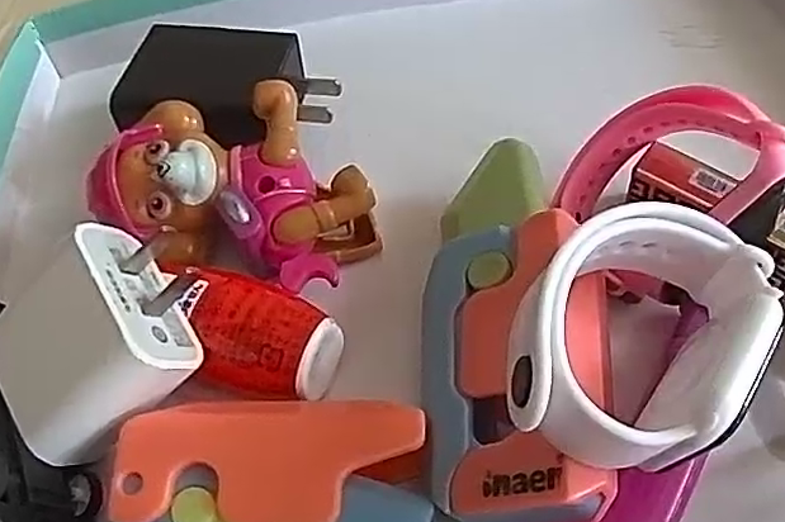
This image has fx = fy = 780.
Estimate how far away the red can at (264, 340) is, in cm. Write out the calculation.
Actual size ≈ 3.8 cm
Endpoints: (187, 315), (337, 365)
Size in the image = sqrt((337 - 187)^2 + (365 - 315)^2) = 158 px
Depth = focal length * actual size / size in the image = 780 * 3.8 / 158 = 18.8 cm
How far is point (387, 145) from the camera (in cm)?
23.9
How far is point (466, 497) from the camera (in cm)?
15.7
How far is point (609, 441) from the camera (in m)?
0.134
